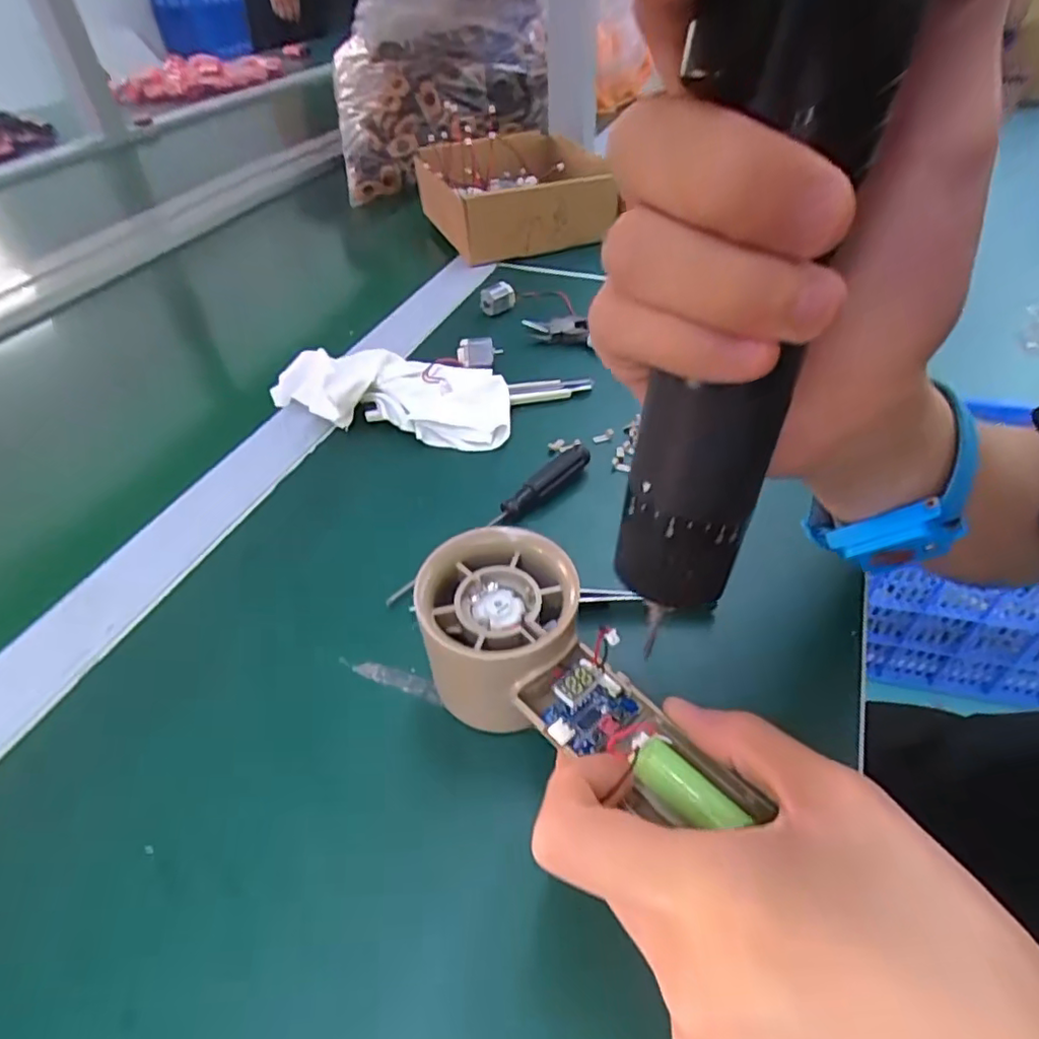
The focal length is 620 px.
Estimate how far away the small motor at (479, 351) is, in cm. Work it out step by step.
Edges: (456, 351), (502, 351)
True span ≈ 3.2 cm
Span in pixels = 502 - 456 = 46 px
Distance from the camera = focal length · true span / span in pixels = 620 · 3.2 / 46 = 43.1 cm
